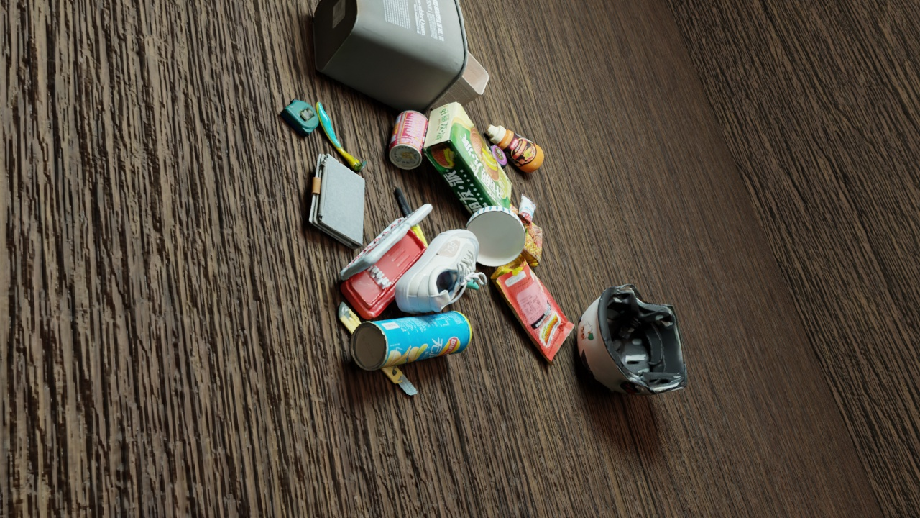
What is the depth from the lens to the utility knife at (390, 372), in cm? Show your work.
Opposite edges: (338, 305), (412, 395)
True size parallel to the image plane ≈ 17.6 cm
Apparent size = √((412 − 338)² + (395 − 305)²) = 117 px
Focal length ≈ 660 px
Depth = focal length × true size ÷ apparent size = 660 × 17.6 ÷ 117 = 99.3 cm
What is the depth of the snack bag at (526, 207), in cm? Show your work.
Opposite edges: (529, 198), (524, 223)
True size parallel to the image plane ≈ 5.2 cm
Apparent size = √((529 − 524)² + (223 − 198)²) = 25 px
Depth = focal length × true size ÷ apparent size = 660 × 5.2 ÷ 25 = 137.3 cm
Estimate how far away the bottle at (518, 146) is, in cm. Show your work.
Opposite edges: (489, 125), (540, 166)
True size parallel to the image plane ≈ 14.8 cm
Apparent size = √((540 − 489)² + (166 − 125)²) = 65 px
Depth = focal length × true size ÷ apparent size = 660 × 14.8 ÷ 65 = 150.3 cm
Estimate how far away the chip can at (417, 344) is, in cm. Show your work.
Opposite edges: (349, 348), (471, 333)
True size parallel to the image plane ≈ 18.6 cm
Apparent size = √((471 − 349)² + (348 − 333)²) = 123 px
Depth = focal length × true size ÷ apparent size = 660 × 18.6 ÷ 123 = 99.8 cm
